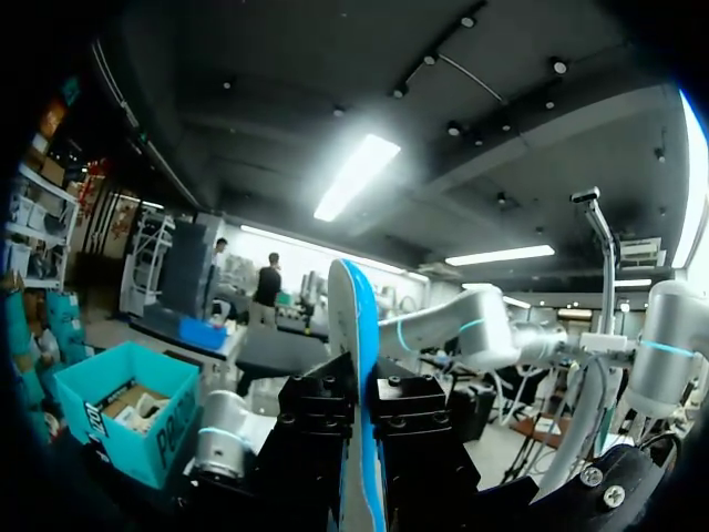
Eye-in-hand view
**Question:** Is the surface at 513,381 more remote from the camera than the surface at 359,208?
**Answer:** no

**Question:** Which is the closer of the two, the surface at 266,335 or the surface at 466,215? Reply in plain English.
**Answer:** The surface at 266,335.

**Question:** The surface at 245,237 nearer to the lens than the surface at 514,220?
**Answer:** no

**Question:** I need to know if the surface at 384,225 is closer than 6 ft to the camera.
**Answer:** no

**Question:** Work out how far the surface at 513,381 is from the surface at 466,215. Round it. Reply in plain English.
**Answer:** Best guess: 8 ft.

